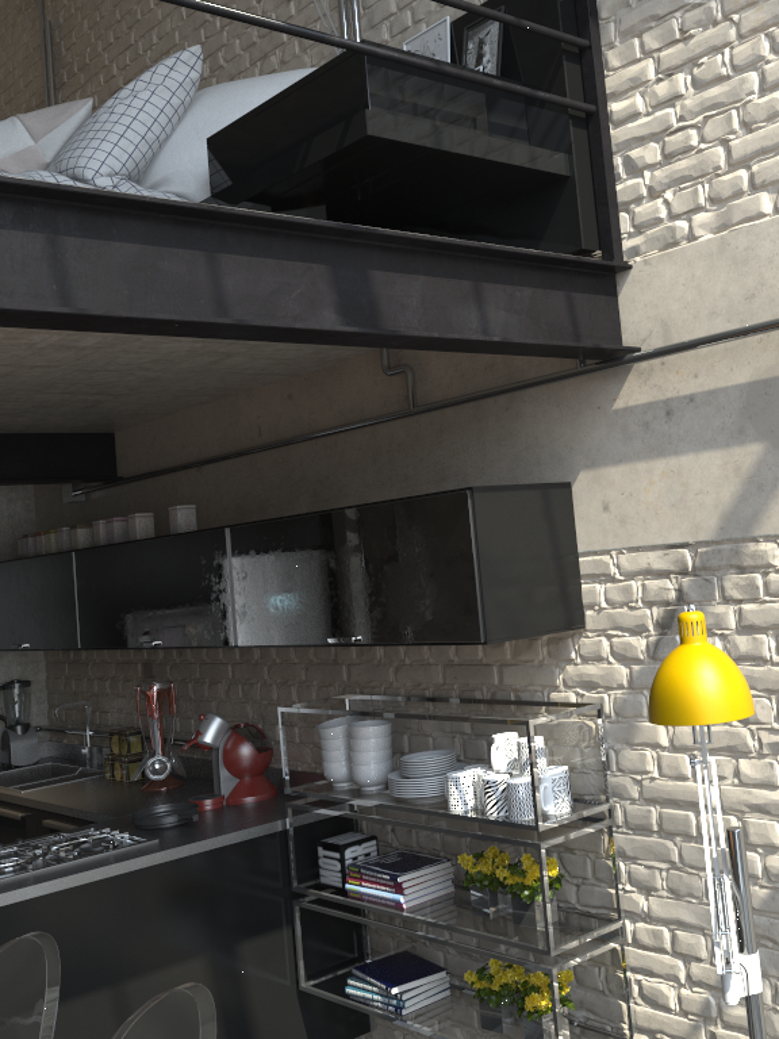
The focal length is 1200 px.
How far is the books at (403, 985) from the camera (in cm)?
379.1
